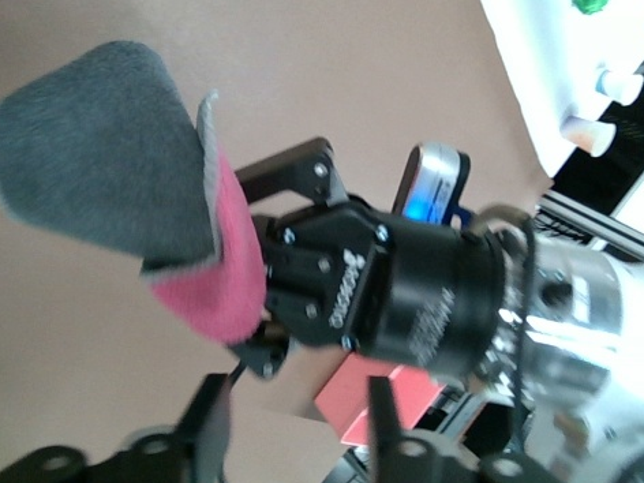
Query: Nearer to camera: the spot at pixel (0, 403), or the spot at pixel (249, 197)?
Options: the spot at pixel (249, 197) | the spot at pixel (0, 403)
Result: the spot at pixel (249, 197)
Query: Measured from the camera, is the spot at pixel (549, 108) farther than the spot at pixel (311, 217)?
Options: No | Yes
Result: Yes
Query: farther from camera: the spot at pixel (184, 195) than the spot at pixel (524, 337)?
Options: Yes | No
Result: No
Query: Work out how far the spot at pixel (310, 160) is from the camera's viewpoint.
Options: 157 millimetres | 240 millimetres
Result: 240 millimetres
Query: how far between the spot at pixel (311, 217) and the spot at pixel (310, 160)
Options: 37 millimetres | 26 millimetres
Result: 26 millimetres
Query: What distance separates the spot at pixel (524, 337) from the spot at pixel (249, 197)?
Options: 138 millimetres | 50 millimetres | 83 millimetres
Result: 138 millimetres
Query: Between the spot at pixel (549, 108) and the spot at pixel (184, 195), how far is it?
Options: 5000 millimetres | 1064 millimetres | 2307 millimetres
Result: 1064 millimetres
